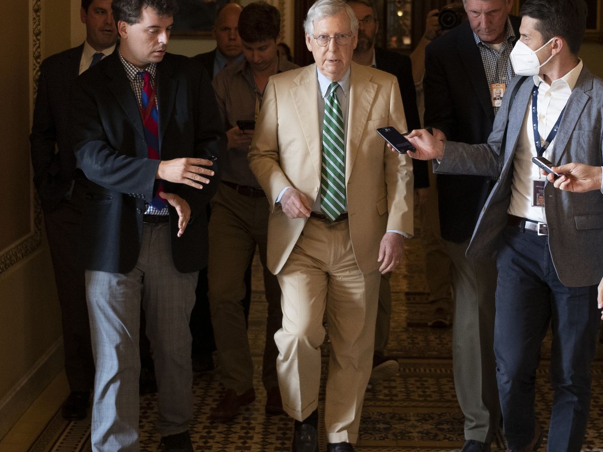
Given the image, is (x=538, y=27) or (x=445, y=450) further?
(x=445, y=450)

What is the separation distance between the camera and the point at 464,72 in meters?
3.78

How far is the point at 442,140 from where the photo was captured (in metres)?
3.40

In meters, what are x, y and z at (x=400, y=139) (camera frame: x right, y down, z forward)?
(0.36, -0.31, 3.31)

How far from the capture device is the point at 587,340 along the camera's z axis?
3280mm

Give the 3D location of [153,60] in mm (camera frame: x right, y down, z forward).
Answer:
(-556, -624, 3455)

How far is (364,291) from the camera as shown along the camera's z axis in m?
3.68

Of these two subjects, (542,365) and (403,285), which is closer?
(542,365)

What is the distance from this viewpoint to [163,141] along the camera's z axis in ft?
11.6

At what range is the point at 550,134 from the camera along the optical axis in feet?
10.5

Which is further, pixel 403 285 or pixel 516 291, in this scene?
pixel 403 285

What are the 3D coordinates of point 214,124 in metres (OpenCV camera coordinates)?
(-0.35, -0.40, 3.67)

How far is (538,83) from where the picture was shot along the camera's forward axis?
3.30m

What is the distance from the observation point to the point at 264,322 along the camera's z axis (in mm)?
6171

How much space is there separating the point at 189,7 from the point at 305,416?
23.0 feet

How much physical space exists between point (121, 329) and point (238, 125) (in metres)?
1.08

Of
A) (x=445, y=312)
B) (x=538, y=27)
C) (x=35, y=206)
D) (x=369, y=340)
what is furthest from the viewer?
(x=445, y=312)

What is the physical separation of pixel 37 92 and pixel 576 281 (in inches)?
99.9

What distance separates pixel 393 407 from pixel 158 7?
225 centimetres

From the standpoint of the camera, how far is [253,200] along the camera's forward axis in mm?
4204

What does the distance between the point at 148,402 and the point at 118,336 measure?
114 cm

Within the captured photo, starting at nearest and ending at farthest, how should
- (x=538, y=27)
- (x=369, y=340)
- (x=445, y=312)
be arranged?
(x=538, y=27) < (x=369, y=340) < (x=445, y=312)

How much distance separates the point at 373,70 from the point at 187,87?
745 mm
